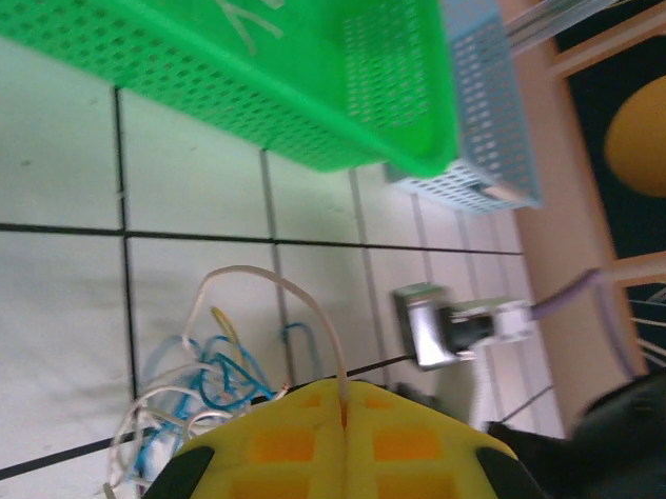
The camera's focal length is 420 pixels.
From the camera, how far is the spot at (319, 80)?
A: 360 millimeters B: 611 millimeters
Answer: A: 360 millimeters
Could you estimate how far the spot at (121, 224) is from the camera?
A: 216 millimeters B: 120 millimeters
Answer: A: 216 millimeters
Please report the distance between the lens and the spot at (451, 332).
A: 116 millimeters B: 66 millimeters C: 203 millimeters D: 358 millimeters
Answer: C: 203 millimeters
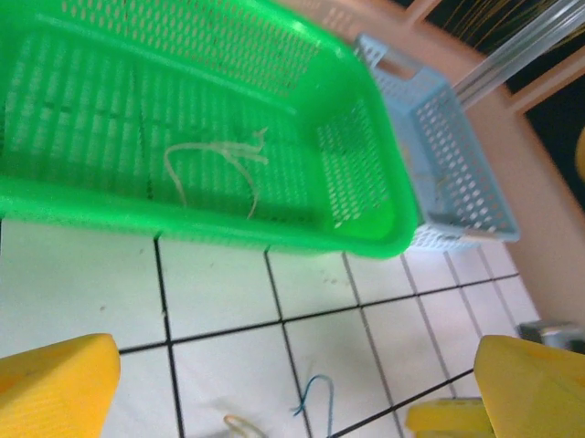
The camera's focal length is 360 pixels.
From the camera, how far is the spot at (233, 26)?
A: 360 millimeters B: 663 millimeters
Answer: A: 360 millimeters
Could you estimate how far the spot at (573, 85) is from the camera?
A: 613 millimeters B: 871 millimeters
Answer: A: 613 millimeters
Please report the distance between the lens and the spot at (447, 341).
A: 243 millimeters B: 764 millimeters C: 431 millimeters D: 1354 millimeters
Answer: C: 431 millimeters
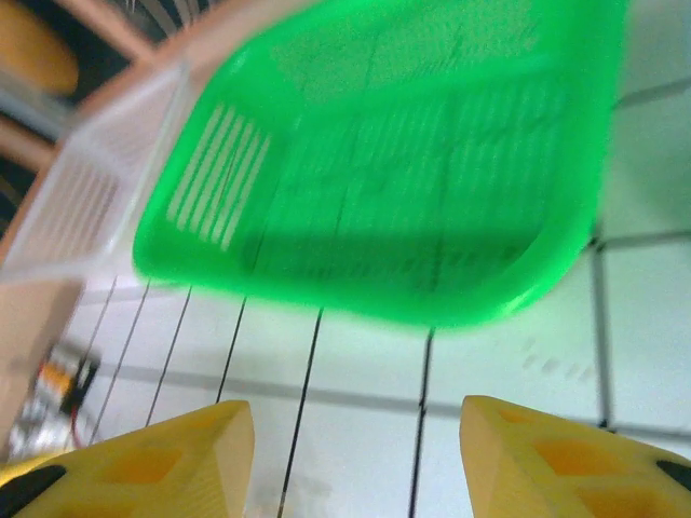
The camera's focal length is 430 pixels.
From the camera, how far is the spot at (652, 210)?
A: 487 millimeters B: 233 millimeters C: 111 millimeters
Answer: B: 233 millimeters
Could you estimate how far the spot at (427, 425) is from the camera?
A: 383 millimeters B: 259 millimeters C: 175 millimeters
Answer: B: 259 millimeters
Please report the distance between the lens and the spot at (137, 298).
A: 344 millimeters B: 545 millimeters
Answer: B: 545 millimeters
